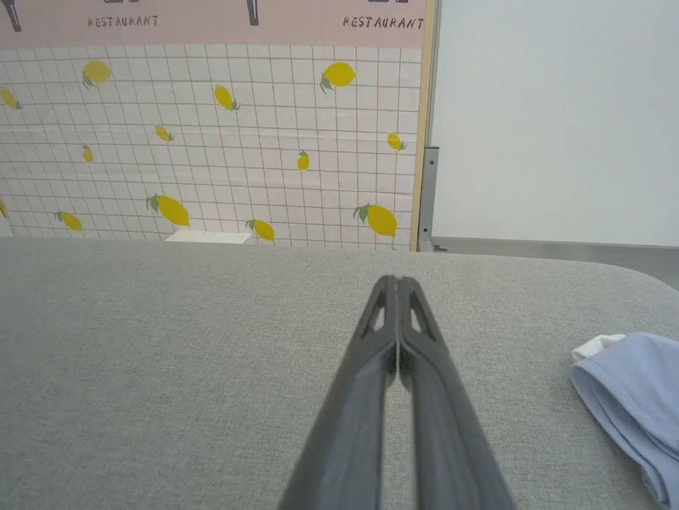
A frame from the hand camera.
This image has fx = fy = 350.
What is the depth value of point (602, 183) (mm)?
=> 961 mm
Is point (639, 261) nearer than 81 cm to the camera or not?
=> no
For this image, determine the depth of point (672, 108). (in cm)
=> 83.3 cm
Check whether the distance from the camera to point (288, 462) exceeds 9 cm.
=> yes
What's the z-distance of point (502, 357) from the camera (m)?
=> 0.271 m
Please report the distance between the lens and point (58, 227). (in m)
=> 1.168 m
